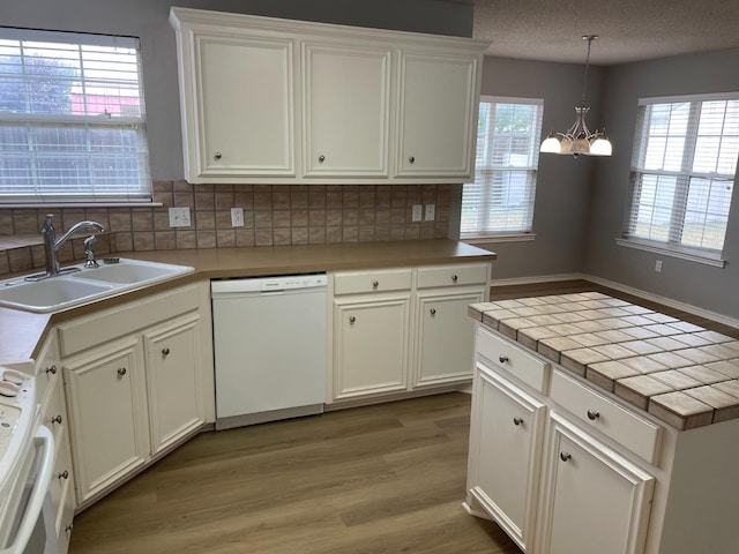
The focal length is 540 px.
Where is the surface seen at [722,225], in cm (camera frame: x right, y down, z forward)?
(325, -47, 497)

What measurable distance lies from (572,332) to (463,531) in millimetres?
969

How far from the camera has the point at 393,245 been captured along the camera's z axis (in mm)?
3445

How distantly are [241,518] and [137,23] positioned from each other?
8.30 ft

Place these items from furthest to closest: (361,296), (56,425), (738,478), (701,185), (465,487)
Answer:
(701,185) > (361,296) > (465,487) > (56,425) > (738,478)

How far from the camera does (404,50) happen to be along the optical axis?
3.08 m

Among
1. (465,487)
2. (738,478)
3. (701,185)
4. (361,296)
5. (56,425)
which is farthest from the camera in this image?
(701,185)

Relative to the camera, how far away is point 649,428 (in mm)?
1384

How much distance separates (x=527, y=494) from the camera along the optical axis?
1.89 m

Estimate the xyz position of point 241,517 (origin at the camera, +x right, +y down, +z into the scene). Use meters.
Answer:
(-0.54, 1.01, 2.26)

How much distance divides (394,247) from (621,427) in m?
2.05

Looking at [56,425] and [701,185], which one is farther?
[701,185]

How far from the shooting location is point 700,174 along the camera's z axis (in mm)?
5137

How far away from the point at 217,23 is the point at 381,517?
246cm

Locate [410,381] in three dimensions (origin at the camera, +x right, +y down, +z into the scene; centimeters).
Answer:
(25, 63, 327)

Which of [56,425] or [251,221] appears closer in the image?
[56,425]

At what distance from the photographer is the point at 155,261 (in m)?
2.82

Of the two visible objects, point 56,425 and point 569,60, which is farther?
point 569,60

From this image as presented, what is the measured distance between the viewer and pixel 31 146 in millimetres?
2842

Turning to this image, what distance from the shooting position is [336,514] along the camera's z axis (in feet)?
7.55

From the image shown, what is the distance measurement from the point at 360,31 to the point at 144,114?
1277 millimetres

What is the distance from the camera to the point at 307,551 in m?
2.09

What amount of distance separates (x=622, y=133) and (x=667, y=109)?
54 cm
